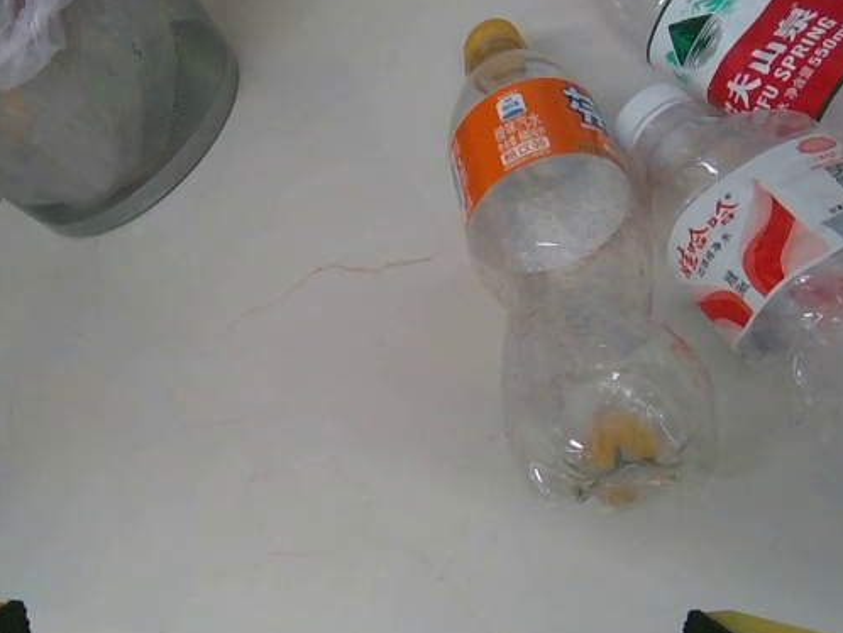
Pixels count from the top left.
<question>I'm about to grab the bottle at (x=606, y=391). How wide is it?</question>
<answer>6.7 cm</answer>
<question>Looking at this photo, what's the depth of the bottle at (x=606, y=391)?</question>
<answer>21.7 cm</answer>
